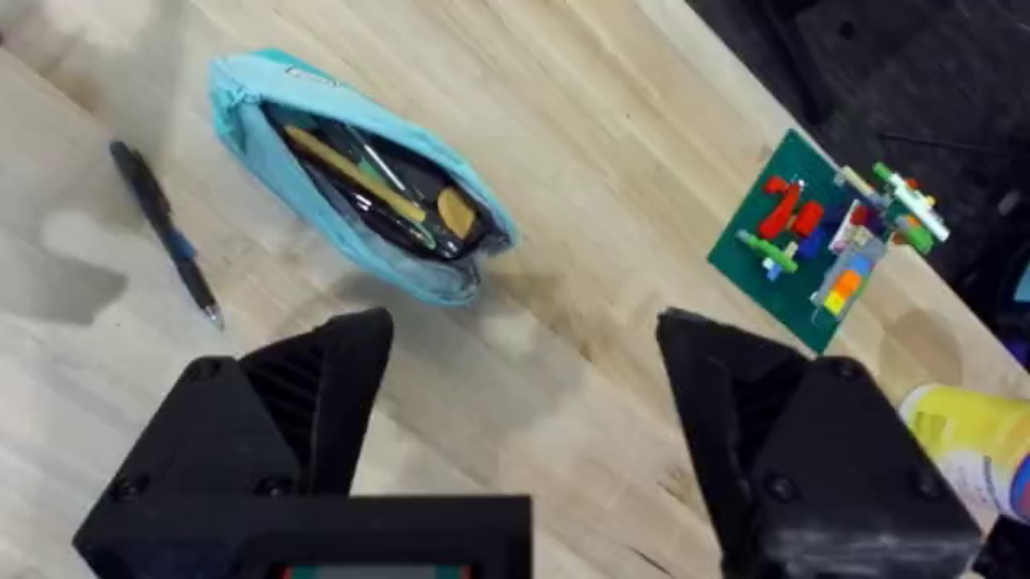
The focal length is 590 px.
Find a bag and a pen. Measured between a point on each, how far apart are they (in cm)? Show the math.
Bag: pixel (269, 90), depth ≈ 34.8 cm
Pen: pixel (131, 163), depth ≈ 40.6 cm
Offset in the image plane ≈ 12.5 cm
Depth offset = 40.6 - 34.8 = 5.8 cm
Total distance = √(offset in the image plane² + depth offset²) = √(12.5² + 5.8²) = 13.8 cm
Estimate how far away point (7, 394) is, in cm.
39.2
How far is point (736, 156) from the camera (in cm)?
55.0
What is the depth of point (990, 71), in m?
1.778
